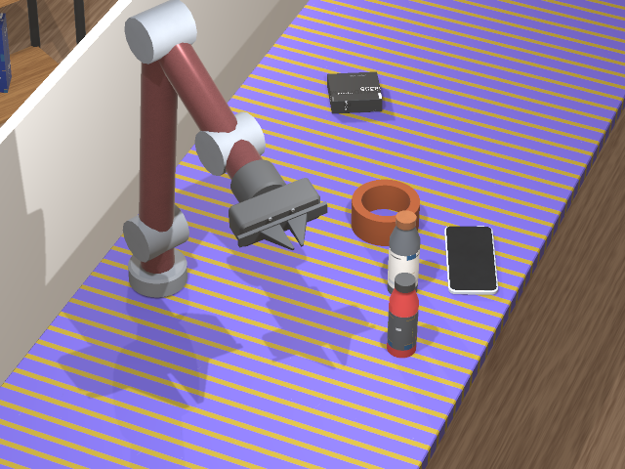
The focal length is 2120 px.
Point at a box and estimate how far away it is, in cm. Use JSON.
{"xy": [354, 93], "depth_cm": 353.9}
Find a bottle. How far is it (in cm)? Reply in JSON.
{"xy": [402, 317], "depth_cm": 303.2}
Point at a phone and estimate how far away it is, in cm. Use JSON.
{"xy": [471, 260], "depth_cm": 324.1}
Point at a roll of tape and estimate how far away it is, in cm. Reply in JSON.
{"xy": [377, 200], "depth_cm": 333.4}
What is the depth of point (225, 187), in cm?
338.5
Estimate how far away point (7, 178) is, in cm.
326.4
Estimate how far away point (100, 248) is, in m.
3.67
